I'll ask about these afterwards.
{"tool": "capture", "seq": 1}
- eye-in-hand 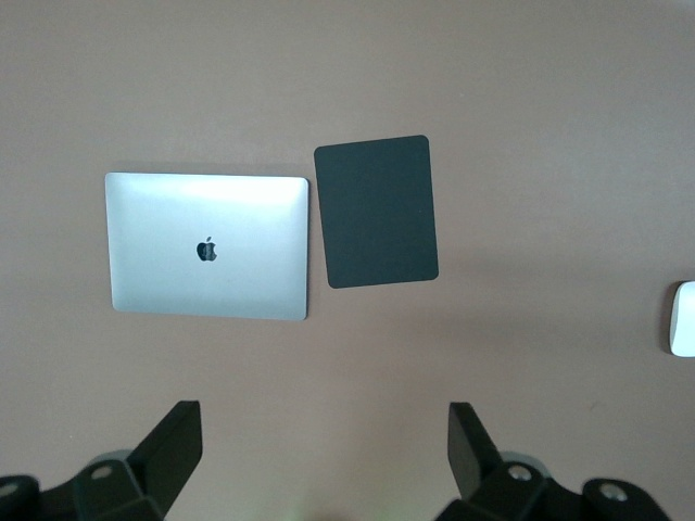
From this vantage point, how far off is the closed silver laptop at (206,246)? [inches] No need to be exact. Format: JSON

{"value_in": 24}

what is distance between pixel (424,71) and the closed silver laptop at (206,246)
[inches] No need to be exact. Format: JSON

{"value_in": 16}

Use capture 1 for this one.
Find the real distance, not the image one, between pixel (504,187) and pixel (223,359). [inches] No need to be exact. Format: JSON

{"value_in": 20}

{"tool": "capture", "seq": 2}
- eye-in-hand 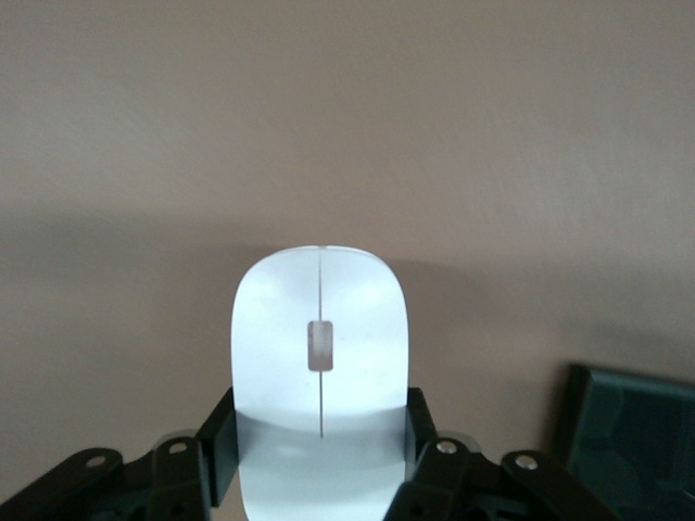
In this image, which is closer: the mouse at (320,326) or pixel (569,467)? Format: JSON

{"value": "mouse at (320,326)"}

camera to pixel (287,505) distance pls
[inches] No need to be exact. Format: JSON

{"value_in": 6}

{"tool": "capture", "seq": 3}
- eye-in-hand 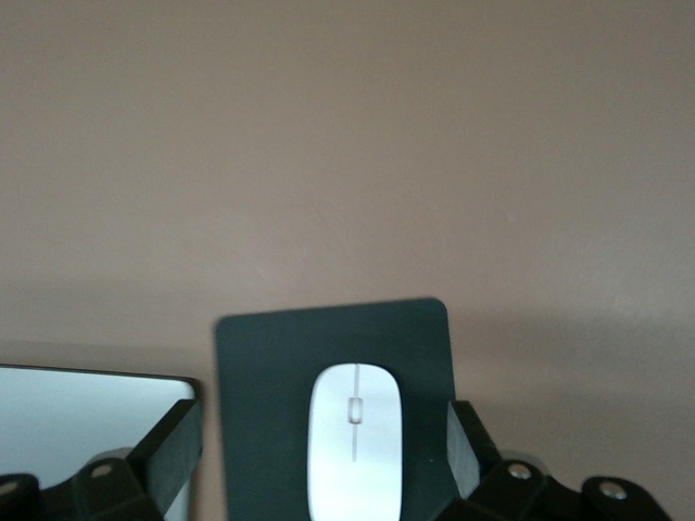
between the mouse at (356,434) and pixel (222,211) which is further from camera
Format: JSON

{"value": "pixel (222,211)"}

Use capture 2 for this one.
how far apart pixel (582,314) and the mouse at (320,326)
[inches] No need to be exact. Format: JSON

{"value_in": 5}

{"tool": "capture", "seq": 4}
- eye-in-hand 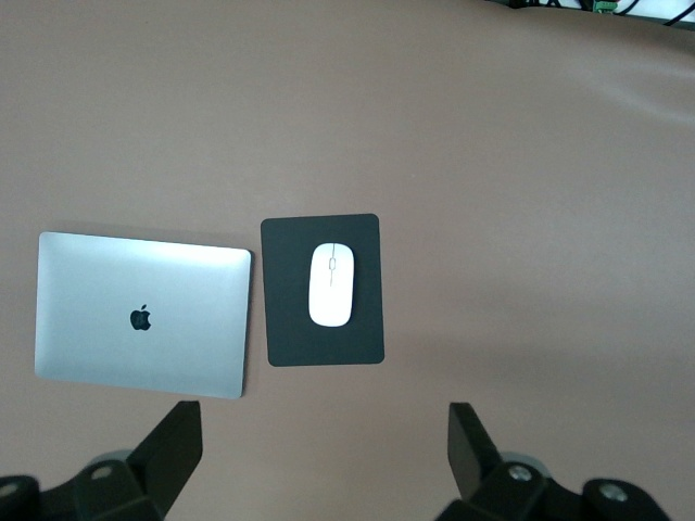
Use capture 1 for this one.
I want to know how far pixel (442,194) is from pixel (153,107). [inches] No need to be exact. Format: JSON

{"value_in": 17}

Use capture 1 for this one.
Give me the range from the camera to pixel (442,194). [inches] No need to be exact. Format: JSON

{"value_in": 24}

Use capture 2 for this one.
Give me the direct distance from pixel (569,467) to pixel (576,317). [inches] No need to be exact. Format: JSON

{"value_in": 3}

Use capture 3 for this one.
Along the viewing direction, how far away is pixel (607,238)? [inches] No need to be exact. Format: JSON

{"value_in": 11}

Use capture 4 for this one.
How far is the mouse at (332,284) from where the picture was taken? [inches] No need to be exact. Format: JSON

{"value_in": 22}

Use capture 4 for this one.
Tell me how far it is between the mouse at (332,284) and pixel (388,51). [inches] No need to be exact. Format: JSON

{"value_in": 13}

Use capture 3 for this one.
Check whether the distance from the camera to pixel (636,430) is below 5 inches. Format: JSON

{"value": false}

